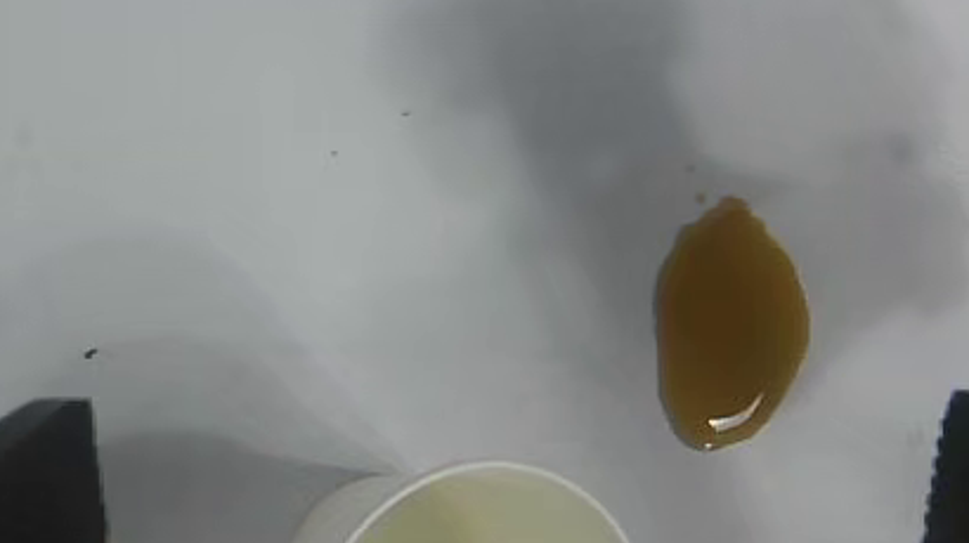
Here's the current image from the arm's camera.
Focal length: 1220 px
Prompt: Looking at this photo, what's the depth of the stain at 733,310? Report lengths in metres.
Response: 0.362

